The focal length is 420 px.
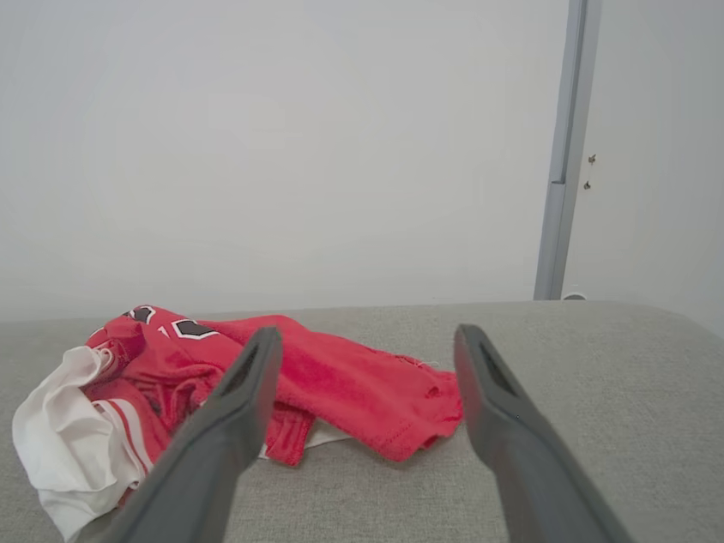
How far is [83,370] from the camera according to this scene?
283mm

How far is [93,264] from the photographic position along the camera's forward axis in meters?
0.636

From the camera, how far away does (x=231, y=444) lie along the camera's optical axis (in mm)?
81

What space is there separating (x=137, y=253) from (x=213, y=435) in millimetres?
633

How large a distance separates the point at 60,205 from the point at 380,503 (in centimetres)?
61.4

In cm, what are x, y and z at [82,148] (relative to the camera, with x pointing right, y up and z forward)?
(-38.5, 16.9, 57.0)

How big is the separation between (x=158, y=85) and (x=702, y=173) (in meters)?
0.786

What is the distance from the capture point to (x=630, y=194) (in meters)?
0.640

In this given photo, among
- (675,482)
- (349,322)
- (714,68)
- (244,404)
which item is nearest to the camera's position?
(244,404)

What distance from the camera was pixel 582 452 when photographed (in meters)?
0.277

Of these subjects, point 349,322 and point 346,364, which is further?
point 349,322

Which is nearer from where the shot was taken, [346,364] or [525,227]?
[346,364]

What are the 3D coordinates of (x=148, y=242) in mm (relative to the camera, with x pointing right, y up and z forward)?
(-316, 43, 623)

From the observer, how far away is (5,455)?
29.7 cm

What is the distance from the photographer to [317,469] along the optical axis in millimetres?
275

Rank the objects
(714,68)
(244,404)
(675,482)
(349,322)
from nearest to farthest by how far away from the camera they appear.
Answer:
(244,404), (675,482), (349,322), (714,68)

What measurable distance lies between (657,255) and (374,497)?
25.46 inches

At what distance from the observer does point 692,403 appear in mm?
314

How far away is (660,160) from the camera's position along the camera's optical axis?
61.9cm

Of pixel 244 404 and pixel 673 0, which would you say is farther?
pixel 673 0

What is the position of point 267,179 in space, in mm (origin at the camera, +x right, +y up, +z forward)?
(-132, 128, 589)

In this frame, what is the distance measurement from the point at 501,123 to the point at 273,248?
0.363 meters

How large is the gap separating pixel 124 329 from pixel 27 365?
0.616ft
